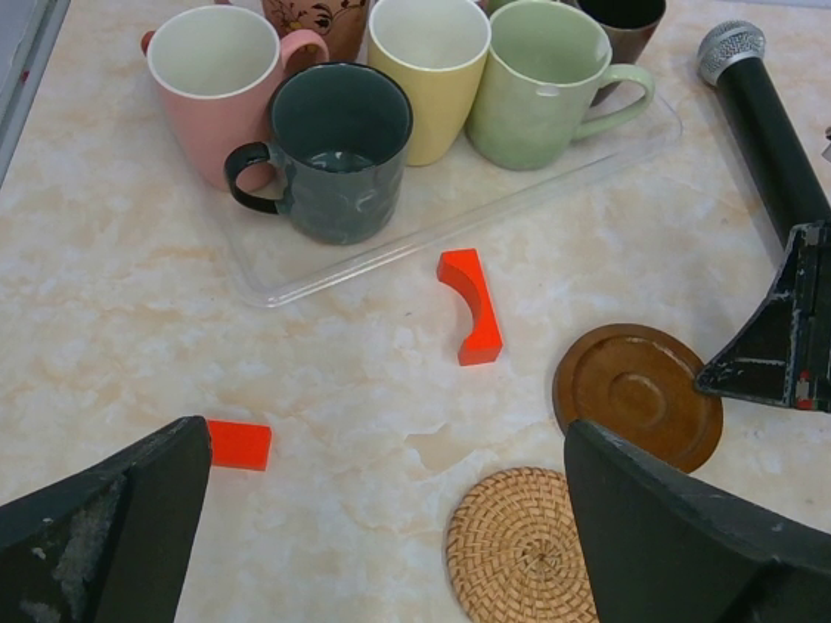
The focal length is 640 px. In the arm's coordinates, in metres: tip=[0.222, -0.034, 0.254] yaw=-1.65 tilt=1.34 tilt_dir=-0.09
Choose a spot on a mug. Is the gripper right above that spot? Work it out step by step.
Mug: at (338, 109)
Where the gripper would land: (358, 578)
Gap right in the picture ≈ -0.022 m
Gap up in the picture ≈ 0.296 m
Picture right, in the arm's axes = (cos(yaw), sin(yaw)) = (cos(-1.65), sin(-1.65)) = (-0.079, -0.997)
Picture up, in the arm's axes = (-sin(yaw), cos(yaw)) = (0.997, -0.079)
Move = gap right * picture right + gap up * picture up = -0.022 * (-0.079, -0.997) + 0.296 * (0.997, -0.079) = (0.297, -0.001) m
New position = tip + move = (0.222, -0.034) + (0.297, -0.001) = (0.519, -0.035) m
Length of the move = sqrt(0.297^2 + (-0.001)^2) = 0.297 m
Lined up (within 0.02 m)? 0.297 >= 0.02, so no
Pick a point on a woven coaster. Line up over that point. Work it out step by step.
Woven coaster: at (512, 542)
Where the gripper would land: (358, 578)
Gap right in the picture ≈ 0.090 m
Gap up in the picture ≈ 0.020 m
Picture right, in the arm's axes = (cos(yaw), sin(yaw)) = (cos(-1.65), sin(-1.65)) = (-0.079, -0.997)
Picture up, in the arm's axes = (-sin(yaw), cos(yaw)) = (0.997, -0.079)
Move = gap right * picture right + gap up * picture up = 0.090 * (-0.079, -0.997) + 0.020 * (0.997, -0.079) = (0.013, -0.091) m
New position = tip + move = (0.222, -0.034) + (0.013, -0.091) = (0.235, -0.125) m
Length of the move = sqrt(0.013^2 + (-0.091)^2) = 0.092 m
Lined up before the move (within 0.02 m)? 0.092 >= 0.02, so no
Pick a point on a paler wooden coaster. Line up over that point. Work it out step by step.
Paler wooden coaster: at (626, 372)
Where the gripper would land: (358, 578)
Gap right in the picture ≈ 0.175 m
Gap up in the picture ≈ 0.130 m
Picture right, in the arm's axes = (cos(yaw), sin(yaw)) = (cos(-1.65), sin(-1.65)) = (-0.079, -0.997)
Picture up, in the arm's axes = (-sin(yaw), cos(yaw)) = (0.997, -0.079)
Move = gap right * picture right + gap up * picture up = 0.175 * (-0.079, -0.997) + 0.130 * (0.997, -0.079) = (0.116, -0.185) m
New position = tip + move = (0.222, -0.034) + (0.116, -0.185) = (0.338, -0.219) m
Length of the move = sqrt(0.116^2 + (-0.185)^2) = 0.218 m
Lined up before the move (within 0.02 m)? 0.218 >= 0.02, so no
